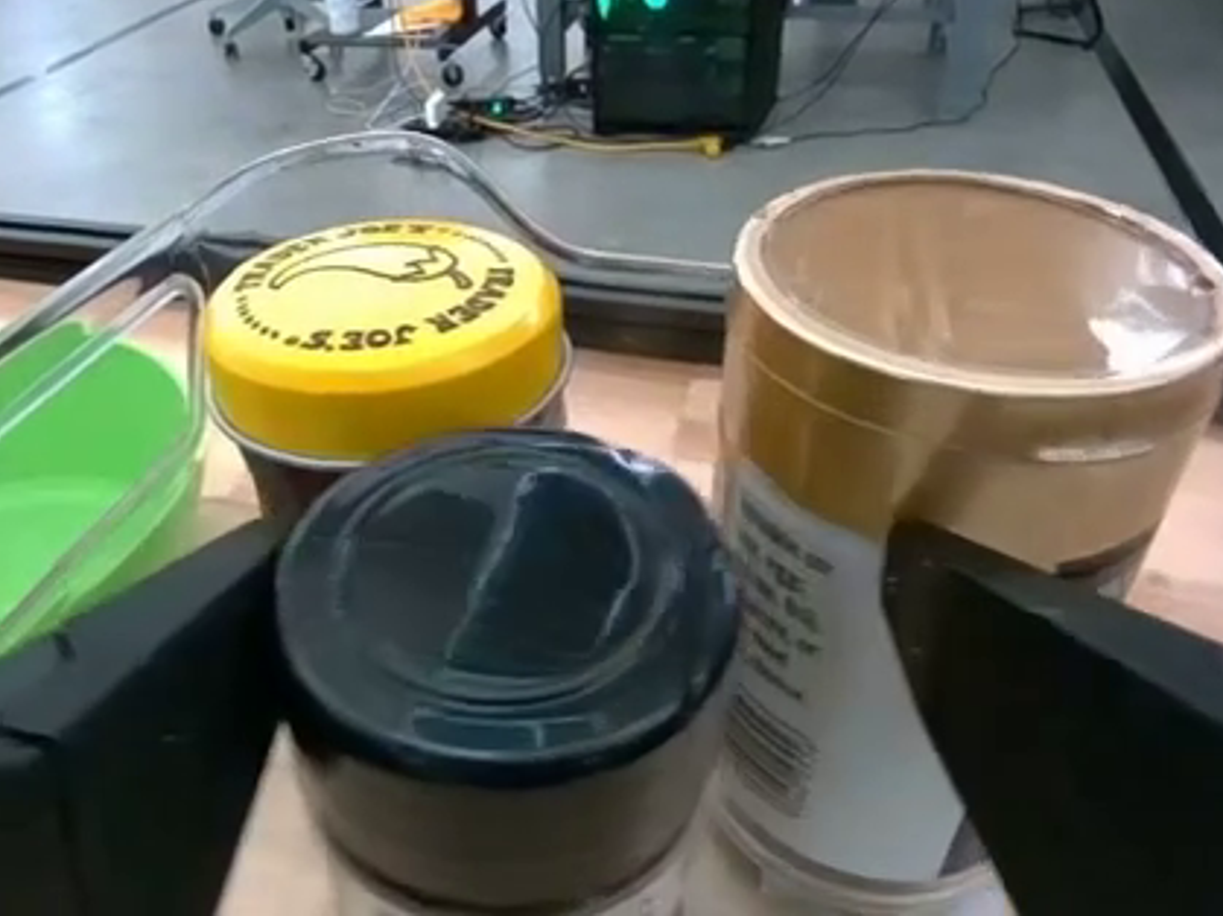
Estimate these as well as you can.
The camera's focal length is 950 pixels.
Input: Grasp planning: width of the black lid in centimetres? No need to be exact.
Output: about 4 cm
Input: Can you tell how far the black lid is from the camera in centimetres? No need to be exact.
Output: about 9 cm
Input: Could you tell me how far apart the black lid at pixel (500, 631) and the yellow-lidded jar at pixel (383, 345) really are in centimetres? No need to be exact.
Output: about 4 cm
